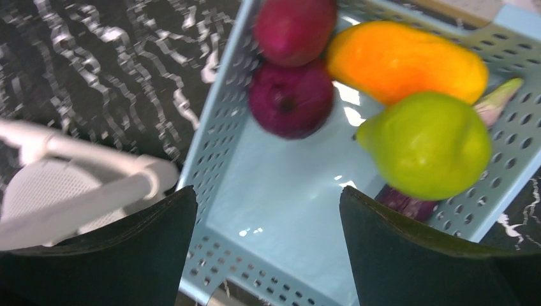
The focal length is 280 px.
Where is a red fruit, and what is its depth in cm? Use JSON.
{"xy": [295, 22], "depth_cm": 17.6}
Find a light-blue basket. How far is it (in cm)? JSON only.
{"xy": [269, 181], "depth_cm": 29.8}
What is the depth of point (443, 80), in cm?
18.5
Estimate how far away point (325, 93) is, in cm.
22.3
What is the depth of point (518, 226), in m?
0.24
